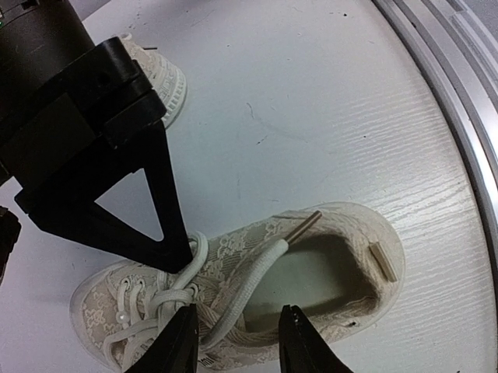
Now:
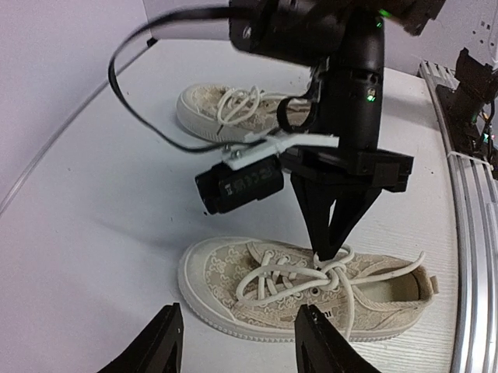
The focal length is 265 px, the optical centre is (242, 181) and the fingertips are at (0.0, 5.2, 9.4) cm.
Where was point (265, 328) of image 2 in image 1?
out of view
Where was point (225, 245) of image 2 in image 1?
[88, 291]
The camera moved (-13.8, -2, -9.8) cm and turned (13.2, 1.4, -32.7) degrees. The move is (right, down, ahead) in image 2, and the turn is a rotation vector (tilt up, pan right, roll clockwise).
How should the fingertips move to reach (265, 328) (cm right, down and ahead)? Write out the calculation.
Match in image 1: out of view, so can't triangulate
Depth by eye ≈ 20.1 cm
Right of the camera ≈ 2.0 cm
Down from the camera ≈ 12.4 cm
From the fingertips = (right, down, depth) - fingertips = (2.0, 12.4, 20.1) - (0.0, 5.2, 9.4) = (2.0, 7.2, 10.7) cm
Between the fingers? no
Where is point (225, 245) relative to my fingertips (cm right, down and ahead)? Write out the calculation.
Match in image 1: (88, 291)
Lens distortion: too large to triangulate
Depth by eye ≈ 24.4 cm
Right of the camera = (x - centre x) · depth / focal length = (225 - 242) · 24.4 / 265 = -1.6 cm
Down from the camera = (y - centre y) · depth / focal length = (245 - 181) · 24.4 / 265 = 5.9 cm
From the fingertips = (right, down, depth) - fingertips = (-1.6, 5.9, 24.4) - (0.0, 5.2, 9.4) = (-1.6, 0.7, 15.0) cm
Between the fingers? no
